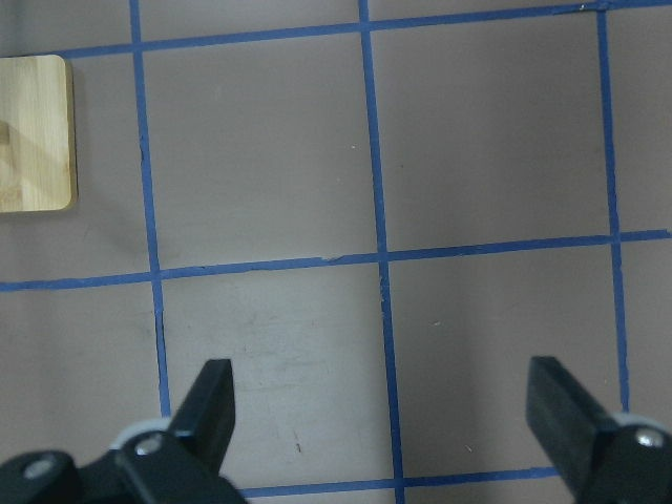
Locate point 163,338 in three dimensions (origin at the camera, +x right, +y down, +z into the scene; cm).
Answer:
(-18.9, 9.2, 51.3)

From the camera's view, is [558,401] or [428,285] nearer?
[558,401]

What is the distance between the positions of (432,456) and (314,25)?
46.1 centimetres

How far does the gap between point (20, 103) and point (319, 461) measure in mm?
482

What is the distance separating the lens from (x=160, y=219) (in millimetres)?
511

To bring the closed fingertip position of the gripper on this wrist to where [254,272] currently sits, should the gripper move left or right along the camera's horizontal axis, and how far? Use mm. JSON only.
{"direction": "left", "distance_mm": 105}

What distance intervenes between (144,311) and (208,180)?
0.501ft

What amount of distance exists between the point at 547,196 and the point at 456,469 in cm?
29.7

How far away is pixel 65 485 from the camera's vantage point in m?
0.09

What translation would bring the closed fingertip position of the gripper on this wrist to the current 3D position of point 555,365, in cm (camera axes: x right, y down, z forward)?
(4.6, -0.7, -2.5)

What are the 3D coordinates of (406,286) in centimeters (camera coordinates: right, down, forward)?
(6.4, 3.7, 50.7)

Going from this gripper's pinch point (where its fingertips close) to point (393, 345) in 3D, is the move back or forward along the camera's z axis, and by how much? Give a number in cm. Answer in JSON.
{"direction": "forward", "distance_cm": 34.9}

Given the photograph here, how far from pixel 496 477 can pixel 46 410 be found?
476mm

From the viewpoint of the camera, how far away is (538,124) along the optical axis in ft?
1.65

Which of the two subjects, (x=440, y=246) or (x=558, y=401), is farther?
(x=440, y=246)

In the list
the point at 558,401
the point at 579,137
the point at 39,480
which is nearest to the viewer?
the point at 39,480

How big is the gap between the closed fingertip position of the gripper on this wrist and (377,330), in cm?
35.2

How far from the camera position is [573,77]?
1.640 ft

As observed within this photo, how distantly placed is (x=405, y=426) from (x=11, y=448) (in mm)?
418

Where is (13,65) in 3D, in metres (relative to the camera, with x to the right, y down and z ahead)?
(-0.341, -0.190, 0.502)

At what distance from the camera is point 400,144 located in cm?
50.5

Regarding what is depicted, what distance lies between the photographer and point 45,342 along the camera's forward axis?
51.5 cm

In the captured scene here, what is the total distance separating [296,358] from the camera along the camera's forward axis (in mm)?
510

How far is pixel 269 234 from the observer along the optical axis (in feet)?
1.67

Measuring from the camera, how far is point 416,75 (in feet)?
1.65

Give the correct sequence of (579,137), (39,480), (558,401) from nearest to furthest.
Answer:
1. (39,480)
2. (558,401)
3. (579,137)
